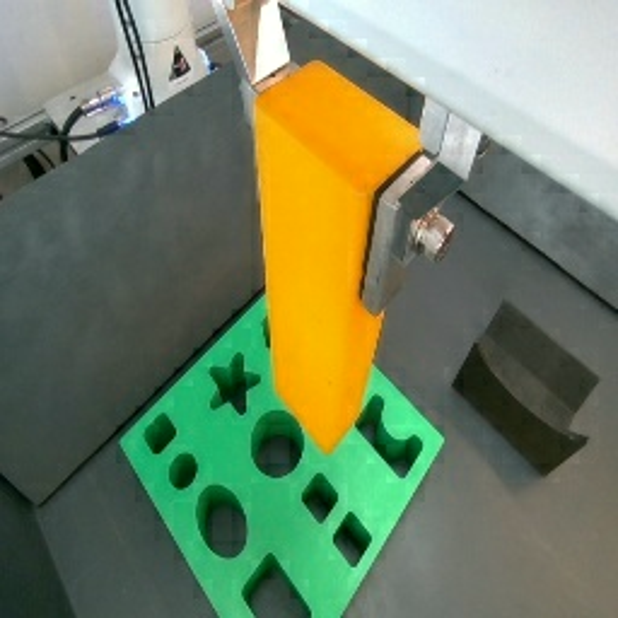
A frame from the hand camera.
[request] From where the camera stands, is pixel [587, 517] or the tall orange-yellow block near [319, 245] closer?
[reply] the tall orange-yellow block near [319, 245]
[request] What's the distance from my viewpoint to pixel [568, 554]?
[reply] 377 mm
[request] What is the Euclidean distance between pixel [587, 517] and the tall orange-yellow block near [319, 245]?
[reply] 426 mm
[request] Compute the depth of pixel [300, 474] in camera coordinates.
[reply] 361 mm
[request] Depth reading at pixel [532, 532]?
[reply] 385 mm
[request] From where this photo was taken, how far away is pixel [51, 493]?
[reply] 396 mm
